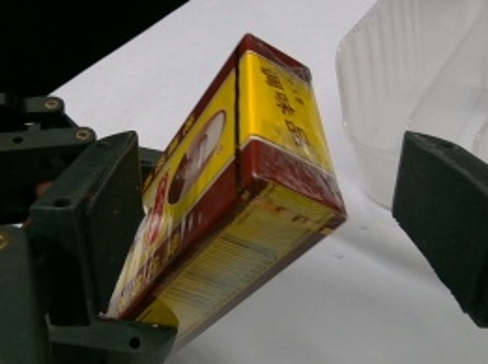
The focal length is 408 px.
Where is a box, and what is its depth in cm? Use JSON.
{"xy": [239, 191], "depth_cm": 7.9}
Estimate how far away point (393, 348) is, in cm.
17.1
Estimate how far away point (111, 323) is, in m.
0.107
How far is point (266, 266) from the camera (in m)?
0.094
